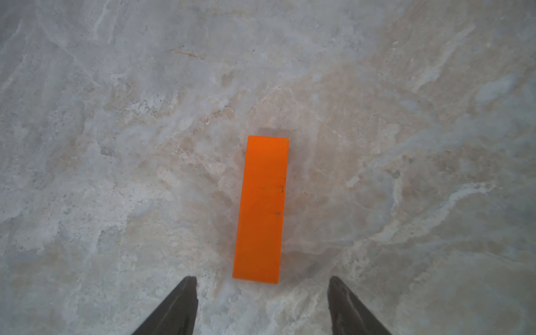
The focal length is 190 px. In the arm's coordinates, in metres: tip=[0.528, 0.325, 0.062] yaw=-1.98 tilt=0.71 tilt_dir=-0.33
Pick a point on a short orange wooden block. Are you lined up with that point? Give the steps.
Short orange wooden block: pixel (261, 209)
Going straight down, the gripper lands at: (263, 273)
Gap right in the image ≈ -0.002 m
Gap up in the image ≈ 0.037 m
Image right, in the arm's axes = (cos(yaw), sin(yaw)) = (cos(-1.98), sin(-1.98)) = (-0.398, -0.917)
Image up, in the arm's axes = (-sin(yaw), cos(yaw)) = (0.917, -0.398)
Move = gap right × image right + gap up × image up = -0.002 × (-0.398, -0.917) + 0.037 × (0.917, -0.398) = (0.035, -0.013) m
Target = tip + move = (0.528, 0.325) + (0.035, -0.013) = (0.563, 0.312) m
Distance to move = √(0.035² + (-0.013)²) = 0.037 m
Lined up (within 0.02 m)? 0.037 ≥ 0.02, so no
